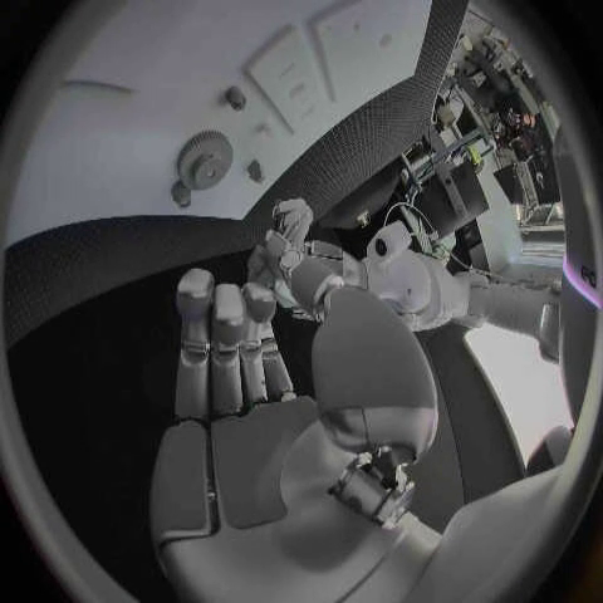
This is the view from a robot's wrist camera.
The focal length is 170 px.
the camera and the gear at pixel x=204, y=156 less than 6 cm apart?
No

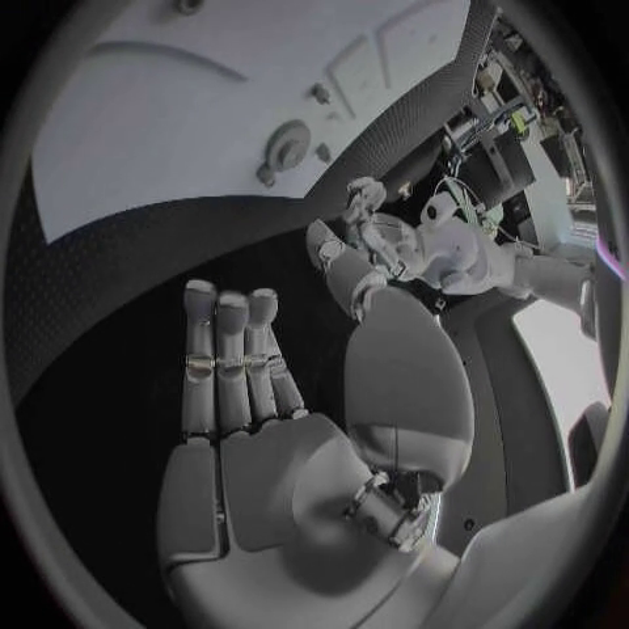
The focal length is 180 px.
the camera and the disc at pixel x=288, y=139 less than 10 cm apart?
No

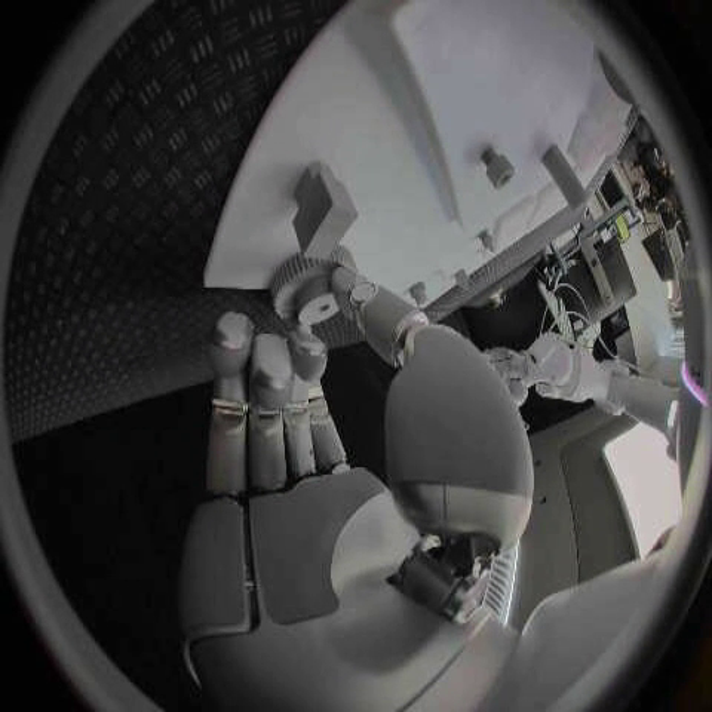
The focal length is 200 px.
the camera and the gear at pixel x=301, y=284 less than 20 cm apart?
Yes

